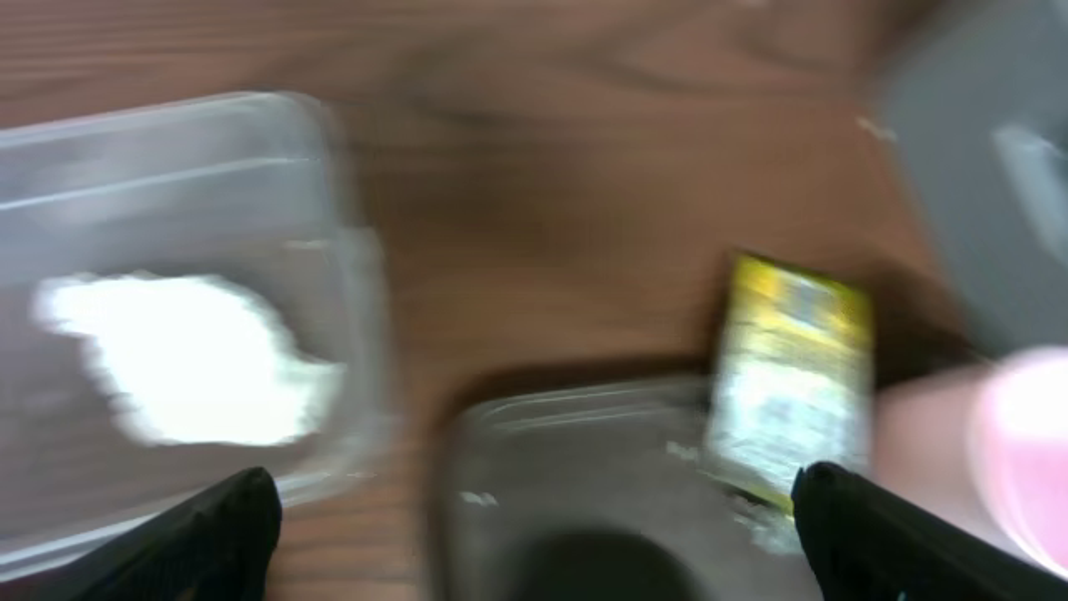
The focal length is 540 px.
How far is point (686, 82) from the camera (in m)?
0.305
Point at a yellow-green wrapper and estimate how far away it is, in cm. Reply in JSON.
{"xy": [793, 376], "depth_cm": 23.3}
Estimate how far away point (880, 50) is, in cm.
31.9
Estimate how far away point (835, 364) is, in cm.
23.7
